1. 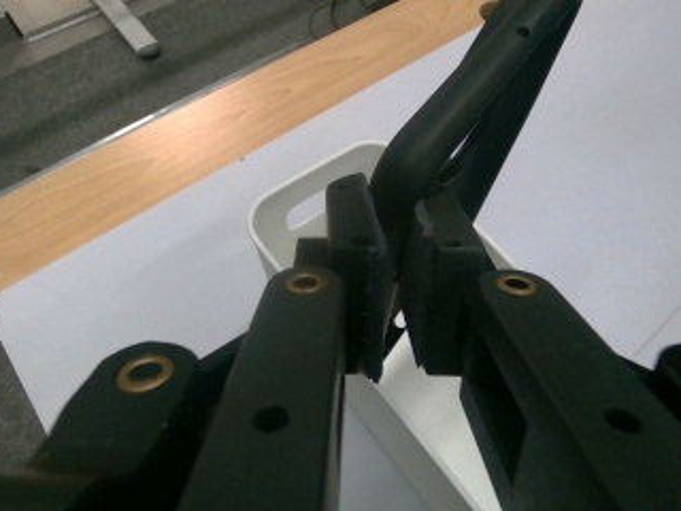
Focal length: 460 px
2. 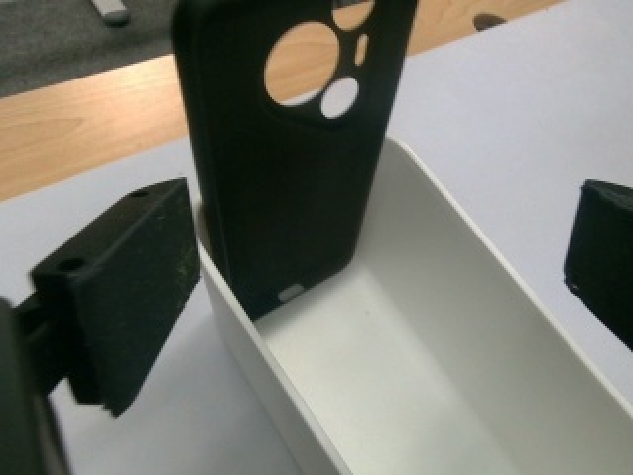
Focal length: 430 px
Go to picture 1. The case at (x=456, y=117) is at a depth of 10.2 centimeters.
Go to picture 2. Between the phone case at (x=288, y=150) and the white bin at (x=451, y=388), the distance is 15.2 centimeters.
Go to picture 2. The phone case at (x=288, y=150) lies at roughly 15.6 centimeters from the camera.
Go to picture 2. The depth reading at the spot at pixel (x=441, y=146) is 31.8 centimeters.
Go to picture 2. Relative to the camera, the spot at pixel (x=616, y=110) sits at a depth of 37.3 centimeters.
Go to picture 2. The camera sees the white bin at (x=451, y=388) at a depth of 22.1 centimeters.
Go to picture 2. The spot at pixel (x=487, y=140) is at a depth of 32.9 centimeters.
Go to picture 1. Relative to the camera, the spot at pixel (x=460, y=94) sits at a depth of 10.2 centimeters.
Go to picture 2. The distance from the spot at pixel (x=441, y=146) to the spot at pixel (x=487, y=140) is 4.2 centimeters.
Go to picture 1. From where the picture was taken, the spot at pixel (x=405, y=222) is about 10.4 centimeters away.
